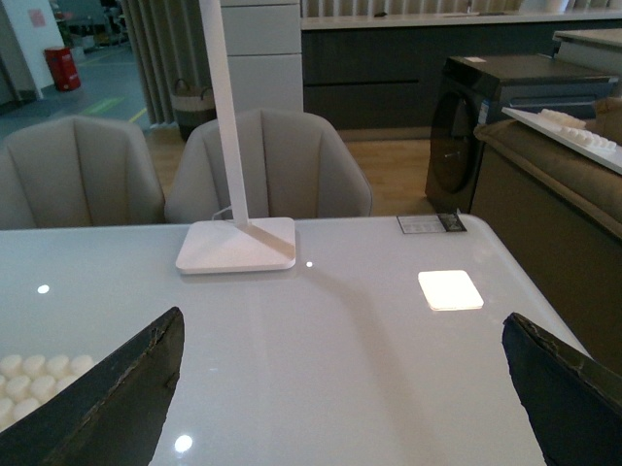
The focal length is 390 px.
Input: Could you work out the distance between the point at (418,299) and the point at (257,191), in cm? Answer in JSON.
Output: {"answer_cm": 57.9}
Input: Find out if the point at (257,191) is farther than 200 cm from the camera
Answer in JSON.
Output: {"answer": false}
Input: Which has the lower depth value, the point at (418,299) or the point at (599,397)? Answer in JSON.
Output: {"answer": "point at (599,397)"}
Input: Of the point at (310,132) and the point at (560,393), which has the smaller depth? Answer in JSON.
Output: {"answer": "point at (560,393)"}
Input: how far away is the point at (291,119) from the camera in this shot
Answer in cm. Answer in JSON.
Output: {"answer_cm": 101.4}
